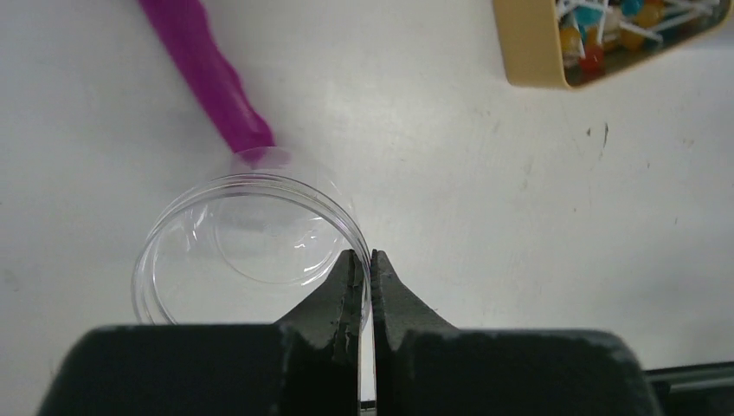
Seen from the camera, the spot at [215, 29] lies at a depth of 191 mm.
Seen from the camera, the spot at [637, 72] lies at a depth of 266 mm.
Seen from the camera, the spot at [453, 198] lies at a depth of 261 mm.
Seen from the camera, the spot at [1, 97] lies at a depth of 178 mm.
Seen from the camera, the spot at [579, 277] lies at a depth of 320 mm.
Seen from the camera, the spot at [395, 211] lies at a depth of 253 mm.
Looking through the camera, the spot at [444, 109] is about 238 mm away.
